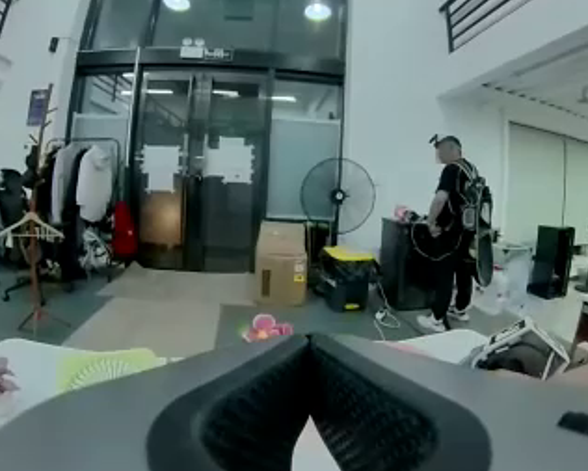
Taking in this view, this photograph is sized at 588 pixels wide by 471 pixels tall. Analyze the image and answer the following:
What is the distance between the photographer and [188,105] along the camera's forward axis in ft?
10.60

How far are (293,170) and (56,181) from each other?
9.201 feet

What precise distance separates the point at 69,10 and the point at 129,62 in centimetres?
124.2

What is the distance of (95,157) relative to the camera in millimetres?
2780

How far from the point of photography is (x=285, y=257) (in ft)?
8.97

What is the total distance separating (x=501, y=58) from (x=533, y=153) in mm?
2365

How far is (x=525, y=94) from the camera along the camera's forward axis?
3113 mm

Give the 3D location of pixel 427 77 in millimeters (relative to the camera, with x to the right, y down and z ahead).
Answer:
(1788, -2091, 3179)

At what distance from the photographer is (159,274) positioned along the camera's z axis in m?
3.37

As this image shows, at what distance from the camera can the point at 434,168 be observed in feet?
11.15

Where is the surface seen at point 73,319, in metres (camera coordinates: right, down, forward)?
(-1.834, 0.746, 2.035)

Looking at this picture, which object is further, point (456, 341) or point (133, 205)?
point (133, 205)

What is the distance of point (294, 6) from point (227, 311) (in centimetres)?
396.5

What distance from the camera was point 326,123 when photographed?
3471 millimetres

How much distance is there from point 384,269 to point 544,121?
381.4 cm

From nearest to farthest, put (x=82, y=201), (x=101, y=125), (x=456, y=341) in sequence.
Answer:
(x=456, y=341), (x=82, y=201), (x=101, y=125)

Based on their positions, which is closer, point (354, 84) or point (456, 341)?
point (456, 341)

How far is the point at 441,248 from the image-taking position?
7.555 ft

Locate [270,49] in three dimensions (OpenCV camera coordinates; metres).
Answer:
(-0.331, -2.445, 3.237)

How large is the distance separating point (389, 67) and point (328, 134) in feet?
3.97

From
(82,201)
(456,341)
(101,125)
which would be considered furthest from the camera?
(101,125)

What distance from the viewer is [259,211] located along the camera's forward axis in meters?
3.54
